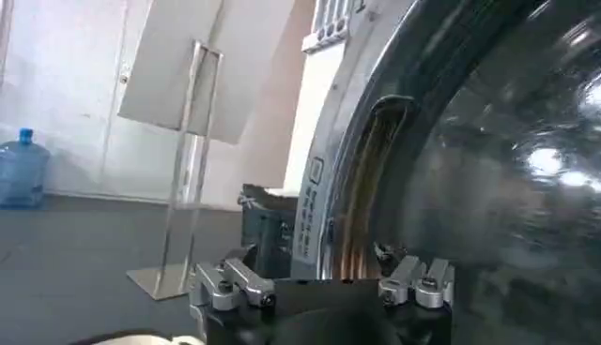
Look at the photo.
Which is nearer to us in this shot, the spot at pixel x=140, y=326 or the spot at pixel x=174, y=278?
spot at pixel x=140, y=326
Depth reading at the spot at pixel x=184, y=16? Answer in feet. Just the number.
3.9
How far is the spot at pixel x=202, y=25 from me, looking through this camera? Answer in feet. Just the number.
4.1
